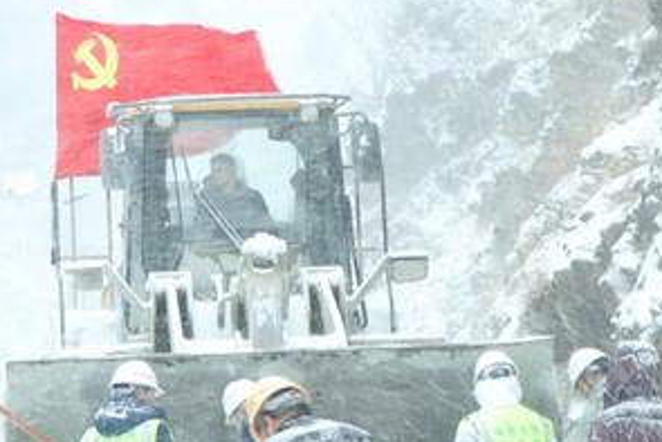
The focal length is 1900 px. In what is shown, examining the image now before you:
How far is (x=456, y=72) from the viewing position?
187 feet

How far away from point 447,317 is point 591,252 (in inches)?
928

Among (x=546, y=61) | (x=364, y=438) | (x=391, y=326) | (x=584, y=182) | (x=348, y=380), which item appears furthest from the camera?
(x=546, y=61)

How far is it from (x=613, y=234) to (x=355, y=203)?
4216 millimetres

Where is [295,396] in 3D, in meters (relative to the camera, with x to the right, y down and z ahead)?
(-0.14, 0.68, 7.37)

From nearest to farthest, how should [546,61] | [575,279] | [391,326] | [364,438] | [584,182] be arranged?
[364,438] → [391,326] → [575,279] → [584,182] → [546,61]

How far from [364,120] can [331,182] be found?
0.68 meters

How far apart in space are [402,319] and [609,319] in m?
26.6

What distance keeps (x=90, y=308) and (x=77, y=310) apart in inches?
24.4

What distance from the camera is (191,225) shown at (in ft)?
47.4

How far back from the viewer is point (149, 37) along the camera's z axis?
18398 millimetres

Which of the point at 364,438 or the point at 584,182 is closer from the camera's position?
the point at 364,438

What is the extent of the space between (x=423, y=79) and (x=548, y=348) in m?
45.8

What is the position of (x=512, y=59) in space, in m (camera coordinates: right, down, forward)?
(4.87, -4.33, 51.42)

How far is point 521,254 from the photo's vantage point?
2843cm

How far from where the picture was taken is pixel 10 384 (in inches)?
466

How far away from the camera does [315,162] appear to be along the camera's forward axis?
47.6 ft

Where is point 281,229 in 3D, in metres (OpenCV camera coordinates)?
(-0.38, 0.07, 14.50)

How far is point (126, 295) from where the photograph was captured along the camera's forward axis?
46.4ft

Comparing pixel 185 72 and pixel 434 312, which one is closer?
pixel 185 72

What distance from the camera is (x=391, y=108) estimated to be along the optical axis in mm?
58769

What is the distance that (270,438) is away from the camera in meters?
7.27
